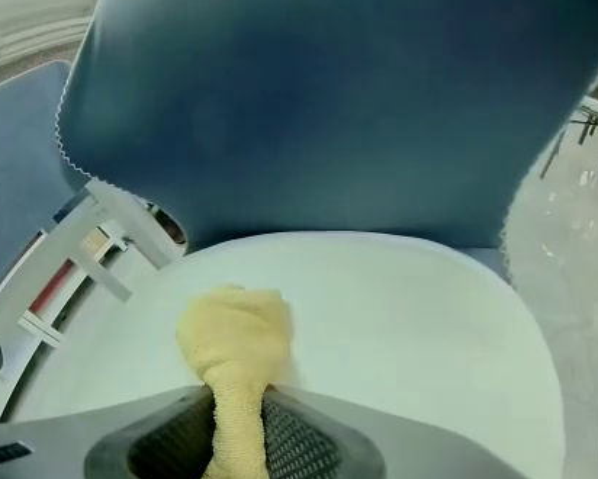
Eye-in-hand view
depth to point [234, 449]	7.2 cm
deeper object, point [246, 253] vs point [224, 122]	point [246, 253]
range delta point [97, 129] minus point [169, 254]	-18.6 cm
